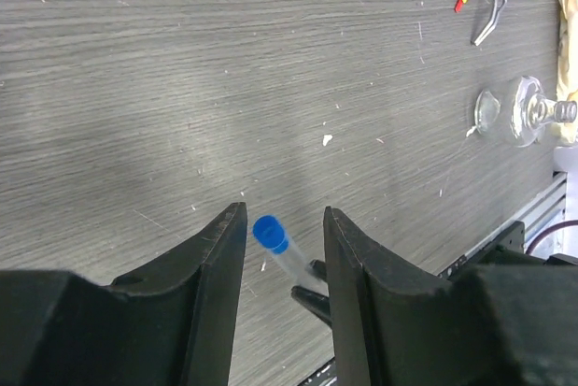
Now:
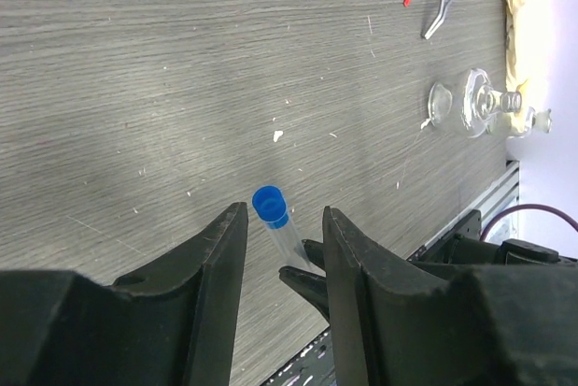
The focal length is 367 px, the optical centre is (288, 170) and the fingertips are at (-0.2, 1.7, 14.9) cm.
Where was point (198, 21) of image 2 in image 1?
[258, 26]
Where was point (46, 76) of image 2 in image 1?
[121, 78]
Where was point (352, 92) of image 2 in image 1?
[400, 98]
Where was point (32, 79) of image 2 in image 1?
[110, 81]
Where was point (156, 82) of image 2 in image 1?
[217, 85]
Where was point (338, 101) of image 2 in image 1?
[386, 107]
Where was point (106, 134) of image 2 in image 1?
[171, 133]
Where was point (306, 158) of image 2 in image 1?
[353, 162]
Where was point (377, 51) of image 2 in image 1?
[426, 57]
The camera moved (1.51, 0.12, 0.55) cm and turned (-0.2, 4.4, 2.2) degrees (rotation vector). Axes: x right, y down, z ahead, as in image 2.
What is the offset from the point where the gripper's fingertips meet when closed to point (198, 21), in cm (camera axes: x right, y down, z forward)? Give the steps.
Same point in image 1: (258, 26)
Lens distortion: small
Corrected for the turn = (258, 26) rotated by (0.2, -4.4, -2.2) degrees = (224, 25)
Shift in x = 224 - 198 = 26 px
Pixels from centre = 224 - 288 = -64 px
Depth = (focal length * move right - pixels from centre * move ahead) / shift = (367 * 1.51 - (-64) * 0.55) / 26 = (554.17 - (-35.2)) / 26 = 589.37 / 26 = 22.7 cm
Right of the camera = (x - centre x) * depth / focal length = (198 - 288) * 22.7 / 367 = -5.6 cm
Down from the camera = (y - centre y) * depth / focal length = (21 - 170) * 22.7 / 367 = -9.2 cm
Offset = (right, down, depth) - fingertips = (-5.6, -9.2, 22.7) - (-0.2, 1.7, 14.9) = (-5.4, -10.9, 7.8) cm
If I closed now, would that point be between the fingertips? no
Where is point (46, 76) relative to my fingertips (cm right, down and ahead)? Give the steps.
Same point in image 1: (121, 78)
Lens distortion: small
Corrected for the turn = (121, 78) rotated by (0.2, -4.4, -2.2) degrees = (82, 80)
Shift in x = 82 - 46 = 36 px
Pixels from centre = 82 - 288 = -206 px
Depth = (focal length * move right - pixels from centre * move ahead) / shift = (367 * 1.51 - (-206) * 0.55) / 36 = (554.17 - (-113.3)) / 36 = 667.47 / 36 = 18.5 cm
Right of the camera ~ -12.4 cm
Down from the camera ~ -4.8 cm
Offset = (right, down, depth) - fingertips = (-12.4, -4.8, 18.5) - (-0.2, 1.7, 14.9) = (-12.2, -6.5, 3.6) cm
If I closed now, would that point be between the fingertips? no
